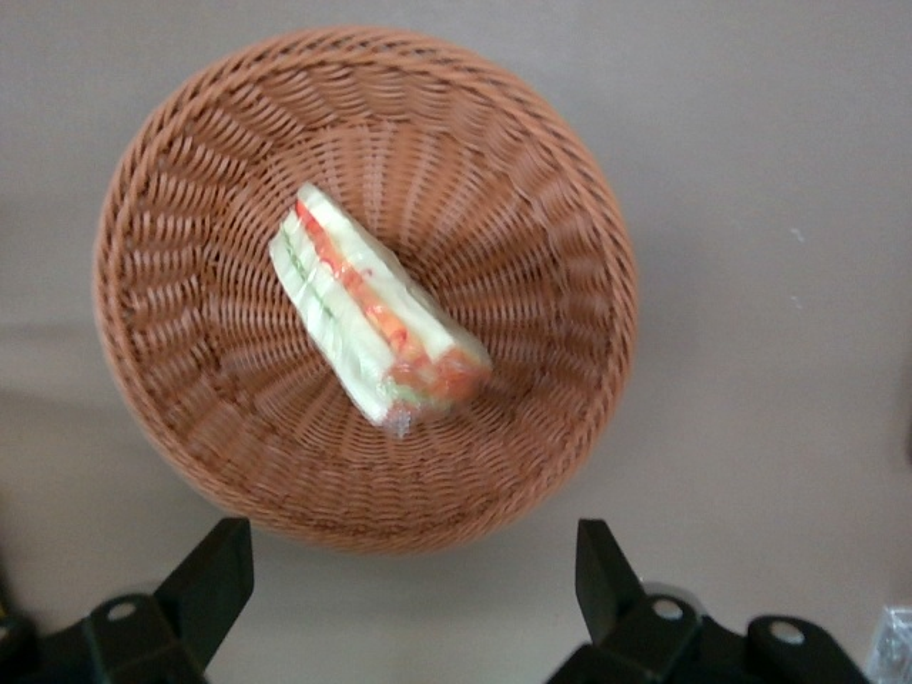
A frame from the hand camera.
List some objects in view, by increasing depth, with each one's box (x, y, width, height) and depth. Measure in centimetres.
clear plastic package: [269, 184, 223, 252]; 23.0 cm
brown wicker basket: [95, 27, 541, 524]; 31.8 cm

